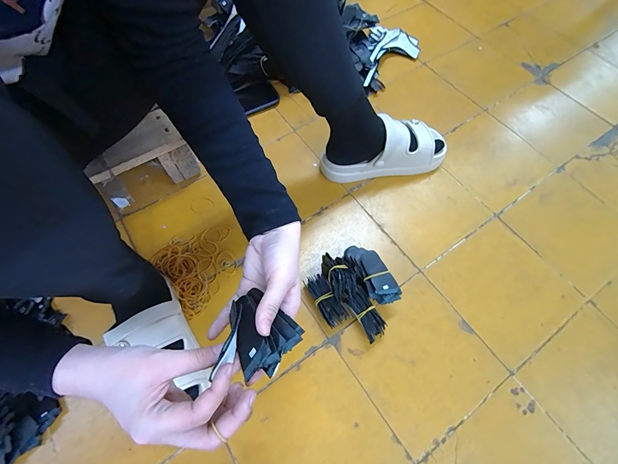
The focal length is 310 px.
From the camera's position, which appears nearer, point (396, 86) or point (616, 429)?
point (616, 429)

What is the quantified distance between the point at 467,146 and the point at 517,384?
459 mm

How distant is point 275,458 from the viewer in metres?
0.42

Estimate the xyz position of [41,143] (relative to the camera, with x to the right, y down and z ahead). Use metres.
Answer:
(-0.190, -0.063, 0.218)

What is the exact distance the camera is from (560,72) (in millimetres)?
728

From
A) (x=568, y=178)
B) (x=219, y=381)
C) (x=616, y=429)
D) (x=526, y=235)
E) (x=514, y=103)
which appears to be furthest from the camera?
(x=514, y=103)

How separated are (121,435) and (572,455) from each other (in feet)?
2.06

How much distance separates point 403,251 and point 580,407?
334mm

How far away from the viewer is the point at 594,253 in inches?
21.32

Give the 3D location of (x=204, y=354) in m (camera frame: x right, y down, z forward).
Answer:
(-0.089, 0.105, 0.264)

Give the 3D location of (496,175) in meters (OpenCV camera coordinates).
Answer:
(0.381, -0.114, 0.626)

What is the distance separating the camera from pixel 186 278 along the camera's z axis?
1.722ft

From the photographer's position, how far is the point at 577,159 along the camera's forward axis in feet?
2.10

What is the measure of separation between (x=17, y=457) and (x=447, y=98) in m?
0.99

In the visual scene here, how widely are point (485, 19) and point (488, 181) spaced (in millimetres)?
542

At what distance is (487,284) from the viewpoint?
536 millimetres

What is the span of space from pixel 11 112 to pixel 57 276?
0.13 metres

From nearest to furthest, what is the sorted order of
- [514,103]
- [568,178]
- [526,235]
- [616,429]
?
[616,429], [526,235], [568,178], [514,103]

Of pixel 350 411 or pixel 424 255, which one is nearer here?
pixel 350 411

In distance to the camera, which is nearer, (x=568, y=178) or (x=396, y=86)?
(x=568, y=178)

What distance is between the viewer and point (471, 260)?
55.4 centimetres

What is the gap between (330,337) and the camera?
0.49 meters

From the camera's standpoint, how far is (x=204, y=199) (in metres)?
0.61
